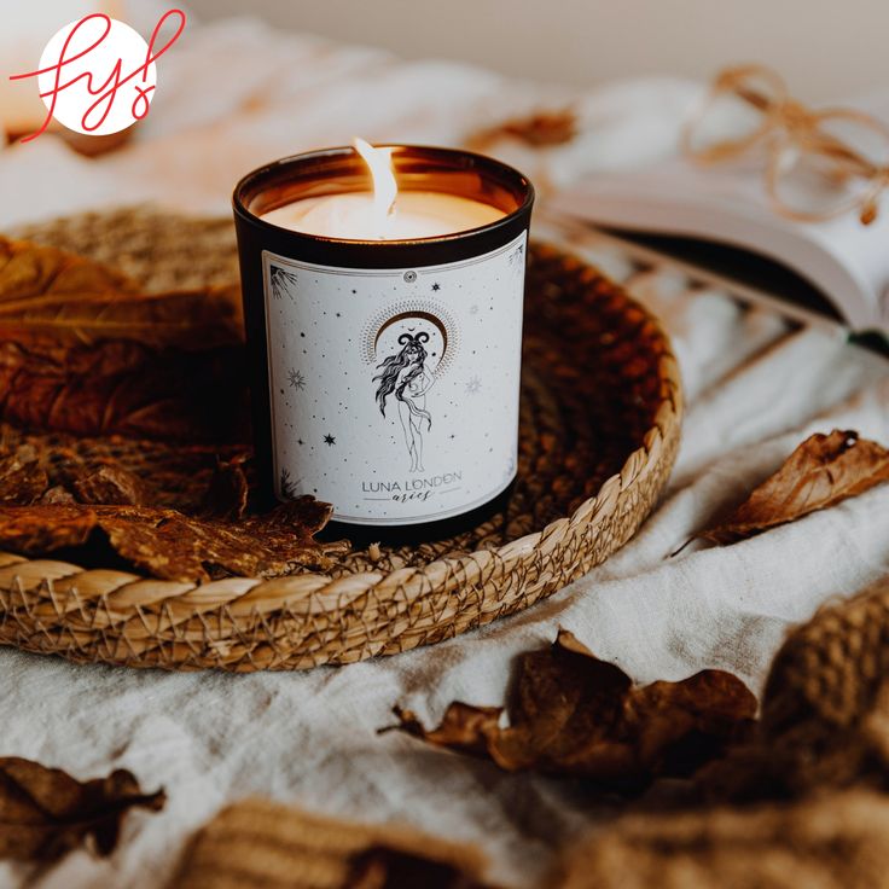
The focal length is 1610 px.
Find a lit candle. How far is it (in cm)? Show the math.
Location: (387, 332)
Endpoints: (372, 147), (397, 535)
Size in pixels = √((397 - 372)² + (535 - 147)²) = 389 px
Actual size ≈ 10.0 cm
Distance = focal length × actual size / size in pixels = 1610 × 10.0 / 389 = 41.4 cm
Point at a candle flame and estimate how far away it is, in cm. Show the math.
Location: (379, 181)
Endpoints: (369, 143), (383, 236)
Size in pixels = √((383 - 369)² + (236 - 143)²) = 94 px
Actual size ≈ 2.6 cm
Distance = focal length × actual size / size in pixels = 1610 × 2.6 / 94 = 44.5 cm
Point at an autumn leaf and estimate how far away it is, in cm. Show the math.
Location: (599, 720)
Endpoints: (401, 722), (751, 720)
Size in pixels = √((751 - 401)² + (722 - 720)²) = 350 px
Actual size ≈ 8.2 cm
Distance = focal length × actual size / size in pixels = 1610 × 8.2 / 350 = 37.7 cm
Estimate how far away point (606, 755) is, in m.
0.363
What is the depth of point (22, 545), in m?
0.389
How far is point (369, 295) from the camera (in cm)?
39.5
